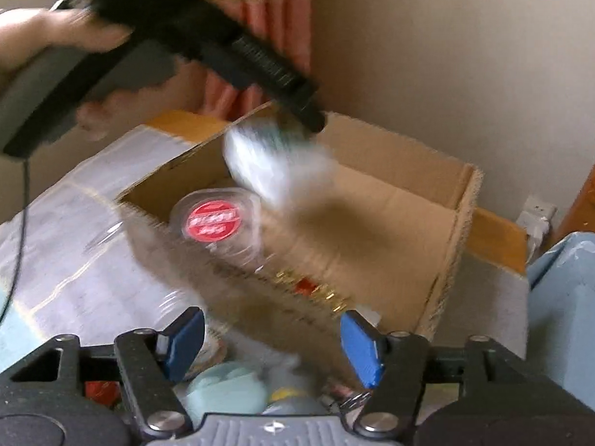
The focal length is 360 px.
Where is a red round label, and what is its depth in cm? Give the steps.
Pixel: (212, 220)
Edge pixels: (185, 229), (239, 213)
Apparent size = √((239 − 185)² + (229 − 213)²) = 56 px
Real size ≈ 4.6 cm
Depth = focal length × real size ÷ apparent size = 360 × 4.6 ÷ 56 = 29.6 cm
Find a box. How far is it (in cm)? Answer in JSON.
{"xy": [384, 246], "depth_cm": 33.0}
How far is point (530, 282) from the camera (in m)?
0.635
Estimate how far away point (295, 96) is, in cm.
17.0
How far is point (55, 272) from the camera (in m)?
0.312
